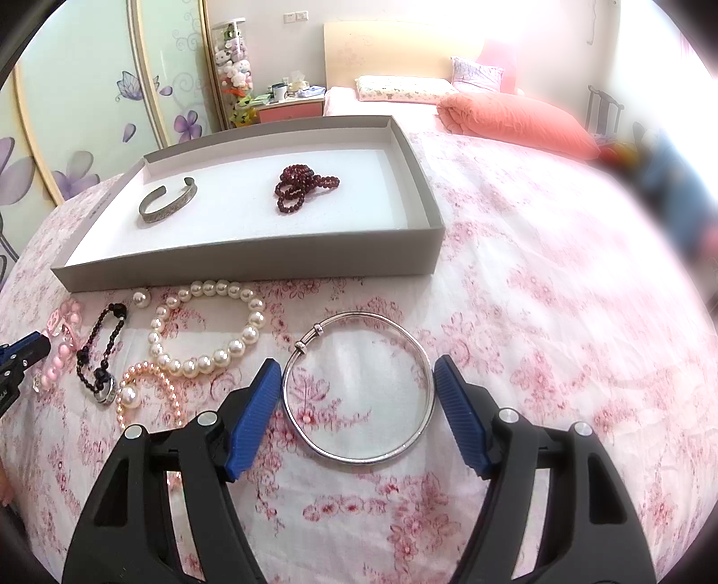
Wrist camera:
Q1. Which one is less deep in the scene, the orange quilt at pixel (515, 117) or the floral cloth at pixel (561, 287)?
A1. the floral cloth

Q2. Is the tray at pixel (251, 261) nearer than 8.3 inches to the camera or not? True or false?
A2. true

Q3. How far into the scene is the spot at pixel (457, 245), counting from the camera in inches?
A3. about 6.9 inches

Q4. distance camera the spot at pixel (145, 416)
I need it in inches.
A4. about 4.1 inches

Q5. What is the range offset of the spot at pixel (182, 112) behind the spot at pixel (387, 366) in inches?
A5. about 42.8 inches

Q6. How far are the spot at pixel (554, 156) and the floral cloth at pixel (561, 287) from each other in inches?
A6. about 11.9 inches

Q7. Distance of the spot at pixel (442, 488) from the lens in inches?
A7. about 3.5 inches

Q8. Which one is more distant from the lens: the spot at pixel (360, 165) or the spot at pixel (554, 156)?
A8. the spot at pixel (554, 156)

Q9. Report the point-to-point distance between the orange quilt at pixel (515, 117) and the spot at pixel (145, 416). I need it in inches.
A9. about 50.1 inches

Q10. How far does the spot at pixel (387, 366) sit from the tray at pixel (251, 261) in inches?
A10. about 3.5 inches

